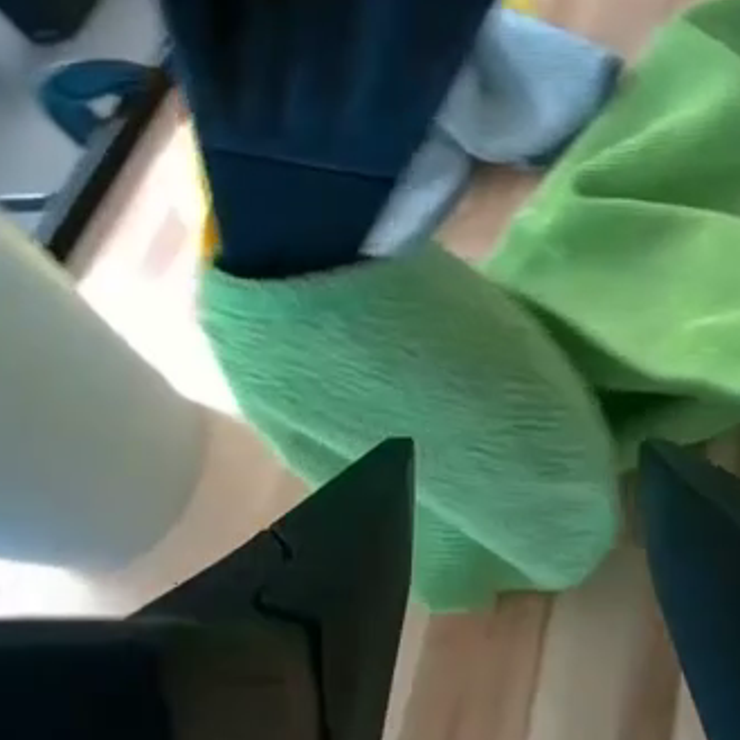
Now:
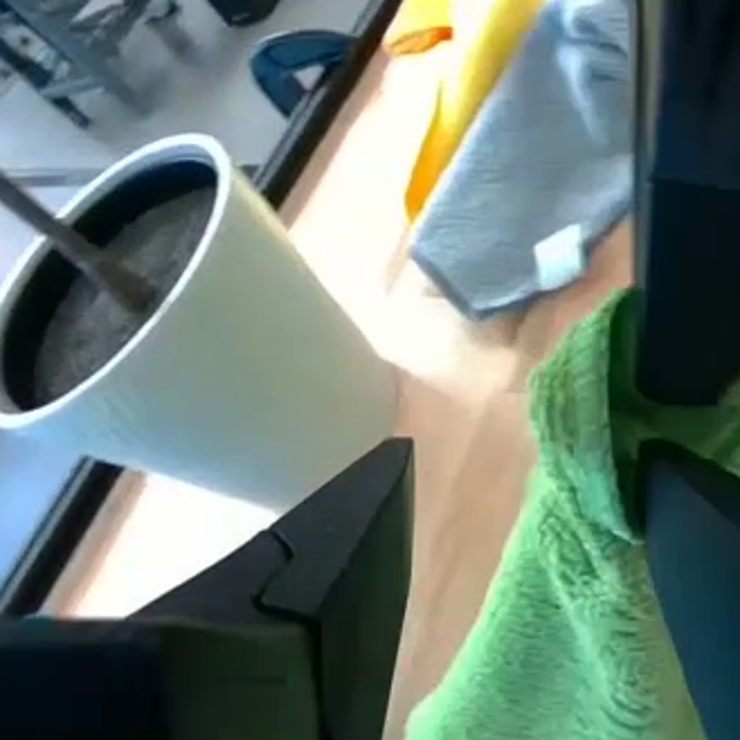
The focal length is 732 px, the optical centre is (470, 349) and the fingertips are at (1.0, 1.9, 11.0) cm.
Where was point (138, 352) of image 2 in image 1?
out of view
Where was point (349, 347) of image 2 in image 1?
[146, 392]
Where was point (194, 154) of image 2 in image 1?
out of view
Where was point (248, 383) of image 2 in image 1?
[24, 440]
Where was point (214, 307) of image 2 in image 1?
out of view
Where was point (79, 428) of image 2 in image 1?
out of view
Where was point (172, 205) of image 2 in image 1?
out of view
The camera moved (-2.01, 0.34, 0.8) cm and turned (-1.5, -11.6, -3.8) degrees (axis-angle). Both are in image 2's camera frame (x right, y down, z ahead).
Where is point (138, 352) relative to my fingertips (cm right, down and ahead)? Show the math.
Same point in image 1: out of view, so can't triangulate
Depth ≈ 23.2 cm
Right of the camera = (x − centre x) × depth ÷ focal length = (138 − 470) × 23.2 ÷ 732 = -10.5 cm
Down from the camera = (y − centre y) × depth ÷ focal length = (352 − 349) × 23.2 ÷ 732 = 0.1 cm
Offset = (right, down, depth) − fingertips = (-10.5, 0.1, 23.2) − (1.0, 1.9, 11.0) = (-11.5, -1.8, 12.2) cm
Between the fingers? no
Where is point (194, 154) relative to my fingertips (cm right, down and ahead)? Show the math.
Same point in image 1: out of view, so can't triangulate
Depth ≈ 30.1 cm
Right of the camera ≈ -11.5 cm
Down from the camera ≈ -8.1 cm
Offset = (right, down, depth) − fingertips = (-11.5, -8.1, 30.1) − (1.0, 1.9, 11.0) = (-12.5, -10.0, 19.1) cm
Between the fingers? no
